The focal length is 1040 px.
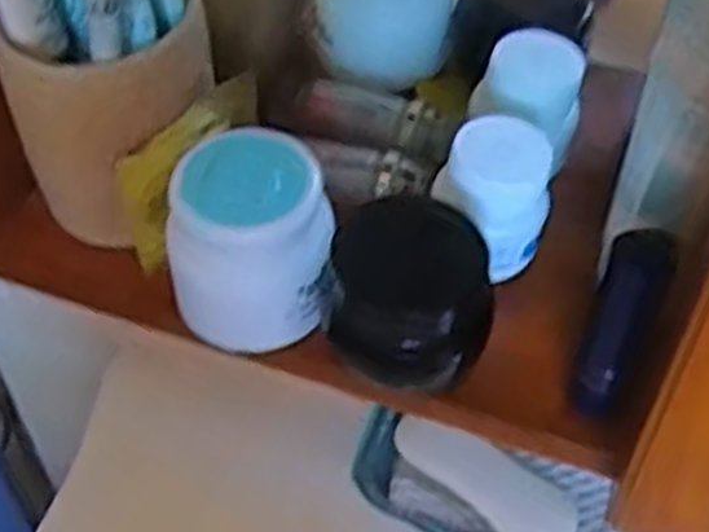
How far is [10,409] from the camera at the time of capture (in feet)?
2.41

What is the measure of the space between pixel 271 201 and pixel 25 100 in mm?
93

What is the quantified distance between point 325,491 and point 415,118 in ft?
0.87

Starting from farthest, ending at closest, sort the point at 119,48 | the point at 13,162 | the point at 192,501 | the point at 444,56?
the point at 192,501 > the point at 444,56 > the point at 13,162 > the point at 119,48

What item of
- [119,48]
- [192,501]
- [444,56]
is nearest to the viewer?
[119,48]

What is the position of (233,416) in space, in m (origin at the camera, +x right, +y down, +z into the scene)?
(-0.070, 0.086, 0.596)

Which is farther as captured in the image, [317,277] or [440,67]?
[440,67]

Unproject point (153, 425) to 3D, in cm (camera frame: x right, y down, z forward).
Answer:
(-11.5, 9.1, 58.8)

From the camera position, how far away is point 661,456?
29.3 centimetres

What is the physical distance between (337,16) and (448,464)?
0.688 feet

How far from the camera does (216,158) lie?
0.34 m

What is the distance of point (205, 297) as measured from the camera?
13.73 inches

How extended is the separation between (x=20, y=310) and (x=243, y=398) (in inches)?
7.26

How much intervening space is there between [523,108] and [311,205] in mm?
96

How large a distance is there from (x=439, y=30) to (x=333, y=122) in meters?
0.06

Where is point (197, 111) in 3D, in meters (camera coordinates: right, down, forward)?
(-0.055, -0.053, 0.354)

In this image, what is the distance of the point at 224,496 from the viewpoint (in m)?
0.59

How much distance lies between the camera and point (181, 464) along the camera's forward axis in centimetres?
58.7

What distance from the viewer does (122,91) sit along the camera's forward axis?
328 millimetres

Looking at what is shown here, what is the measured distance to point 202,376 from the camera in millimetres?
597

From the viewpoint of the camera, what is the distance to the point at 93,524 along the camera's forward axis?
56.9 centimetres

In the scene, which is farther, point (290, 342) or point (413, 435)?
point (413, 435)

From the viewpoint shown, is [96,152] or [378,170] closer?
[96,152]
